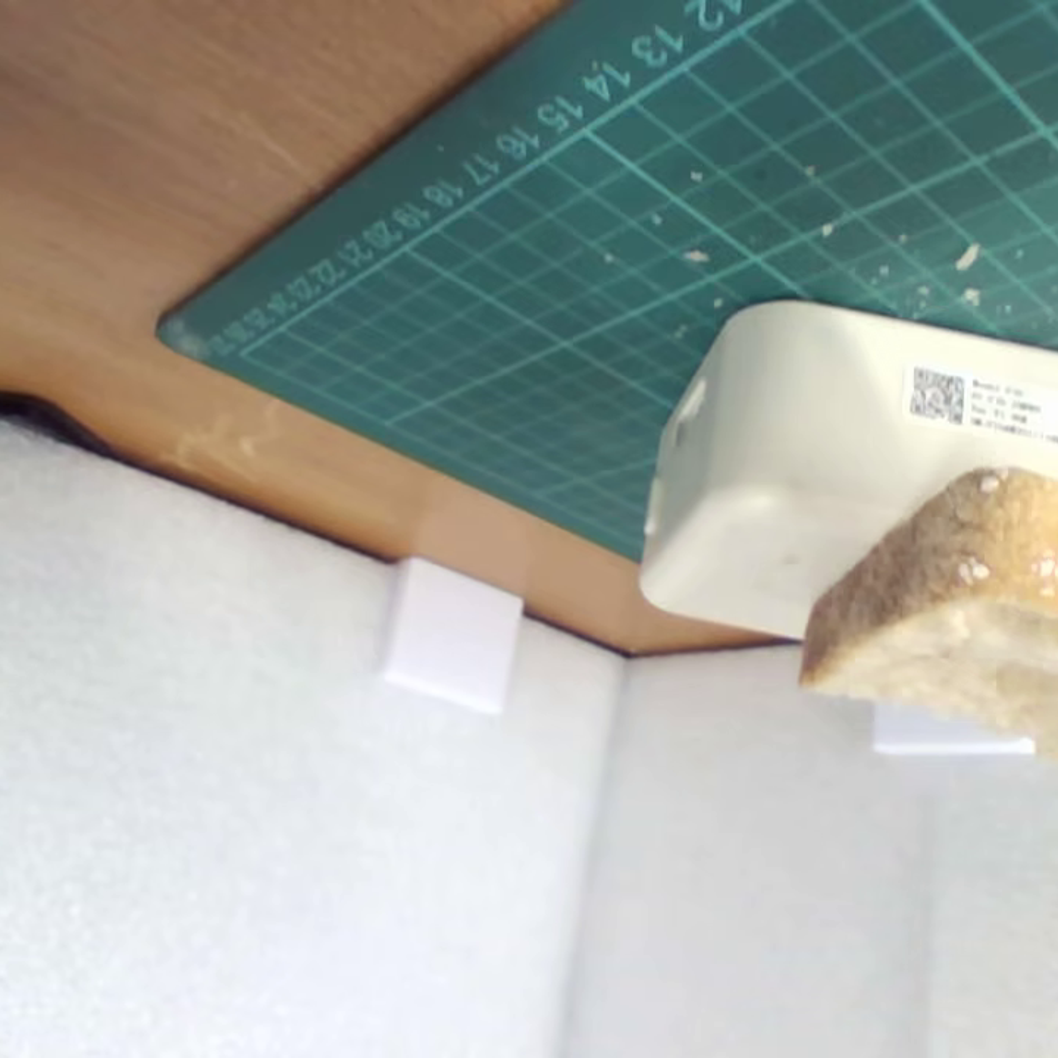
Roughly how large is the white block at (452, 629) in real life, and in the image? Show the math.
True size ≈ 6.9 cm
Edges: (439, 697), (463, 575)
Size in the image = √((463 − 439)² + (697 − 575)²) = 124 px
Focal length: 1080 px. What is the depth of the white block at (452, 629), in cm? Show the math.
Distance = focal length × true size ÷ size in the image = 1080 × 6.9 ÷ 124 = 60.1 cm
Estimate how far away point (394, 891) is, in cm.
57.0
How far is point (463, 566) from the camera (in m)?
0.590
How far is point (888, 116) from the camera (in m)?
0.231
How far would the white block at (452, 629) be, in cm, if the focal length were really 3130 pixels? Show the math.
Distance = focal length × true size ÷ size in the image = 3130 × 6.9 ÷ 124 = 174.2 cm
